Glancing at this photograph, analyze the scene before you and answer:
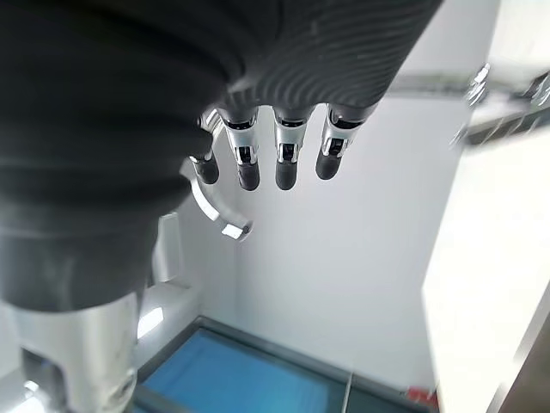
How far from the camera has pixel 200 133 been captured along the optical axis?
68mm

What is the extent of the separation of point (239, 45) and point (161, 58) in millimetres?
20

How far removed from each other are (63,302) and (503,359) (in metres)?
0.53

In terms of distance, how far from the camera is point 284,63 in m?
0.07

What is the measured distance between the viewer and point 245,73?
71 mm

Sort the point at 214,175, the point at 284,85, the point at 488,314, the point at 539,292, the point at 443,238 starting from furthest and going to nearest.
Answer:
the point at 443,238 → the point at 488,314 → the point at 539,292 → the point at 214,175 → the point at 284,85

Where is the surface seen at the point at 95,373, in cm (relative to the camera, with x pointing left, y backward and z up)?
(3.7, -6.1, -3.4)

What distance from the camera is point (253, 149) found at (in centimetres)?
17.3

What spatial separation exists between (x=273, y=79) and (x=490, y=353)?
53.7 centimetres

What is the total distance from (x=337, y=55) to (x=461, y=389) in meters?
0.62

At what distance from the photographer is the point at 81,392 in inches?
2.39

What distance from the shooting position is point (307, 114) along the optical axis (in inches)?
4.47

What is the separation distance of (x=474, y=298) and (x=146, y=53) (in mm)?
670

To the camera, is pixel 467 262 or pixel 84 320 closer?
pixel 84 320

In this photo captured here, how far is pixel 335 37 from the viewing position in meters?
0.06

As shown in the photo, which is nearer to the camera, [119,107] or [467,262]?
[119,107]

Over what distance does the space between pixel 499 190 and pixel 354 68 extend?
0.63 m

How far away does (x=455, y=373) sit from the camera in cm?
51.3

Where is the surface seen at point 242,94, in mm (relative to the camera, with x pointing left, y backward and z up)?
(6, -86, 40)

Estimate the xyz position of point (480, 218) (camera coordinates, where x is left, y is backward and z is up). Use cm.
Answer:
(-47.5, -59.2, 0.5)

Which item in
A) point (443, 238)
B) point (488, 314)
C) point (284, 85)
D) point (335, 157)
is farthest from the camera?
point (443, 238)

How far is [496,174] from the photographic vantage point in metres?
0.56

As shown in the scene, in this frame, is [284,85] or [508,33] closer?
[284,85]
